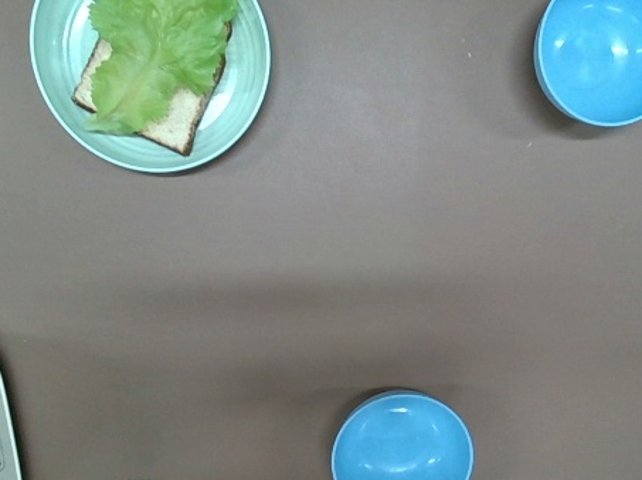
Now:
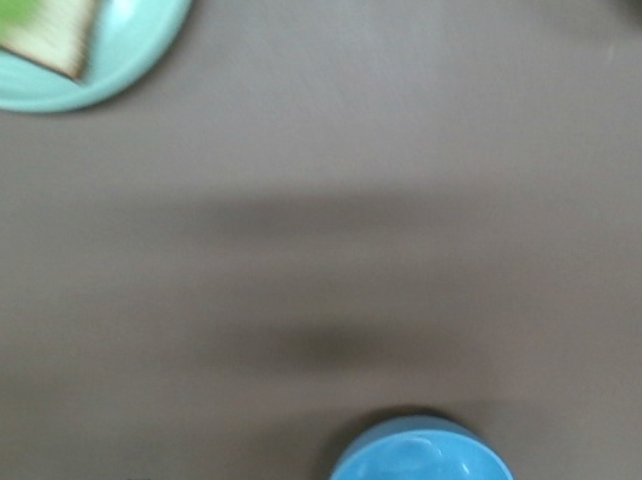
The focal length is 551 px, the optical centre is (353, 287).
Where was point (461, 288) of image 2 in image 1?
[433, 299]
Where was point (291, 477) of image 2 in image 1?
[309, 440]
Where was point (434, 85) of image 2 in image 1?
[414, 162]
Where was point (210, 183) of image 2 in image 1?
[263, 222]
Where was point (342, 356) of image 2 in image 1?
[349, 346]
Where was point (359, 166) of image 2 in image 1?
[364, 213]
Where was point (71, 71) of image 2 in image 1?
[183, 150]
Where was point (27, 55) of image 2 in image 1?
[156, 140]
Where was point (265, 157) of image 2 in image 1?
[301, 206]
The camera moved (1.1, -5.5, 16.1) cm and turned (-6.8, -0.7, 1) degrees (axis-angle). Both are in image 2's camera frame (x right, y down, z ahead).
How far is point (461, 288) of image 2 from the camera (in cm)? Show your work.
In image 1: (433, 299)
Lens distortion: small
Without the rotation = (433, 299) rotated by (6.8, 0.7, -1) degrees = (440, 232)
Shift in y = 232 − 288 = -56 px
Pixels from centre = 232 − 287 = -55 px
Depth = (focal length × move down − pixels from centre × move ahead) ÷ shift = (551 × (-5.5) − (-55) × 16.1) ÷ (-56) = (-3030.5 − (-885.5)) ÷ (-56) = -2145 ÷ (-56) = 38.3 cm
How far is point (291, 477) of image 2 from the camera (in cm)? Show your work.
In image 1: (309, 440)
Lens distortion: small
Without the rotation = (309, 440) rotated by (6.8, 0.7, -1) degrees = (319, 372)
Shift in y = 372 − 477 = -105 px
Pixels from centre = 372 − 287 = 85 px
Depth = (focal length × move down − pixels from centre × move ahead) ÷ shift = (551 × (-5.5) − 85 × 16.1) ÷ (-105) = (-3030.5 − 1368.5) ÷ (-105) = -4399 ÷ (-105) = 41.9 cm
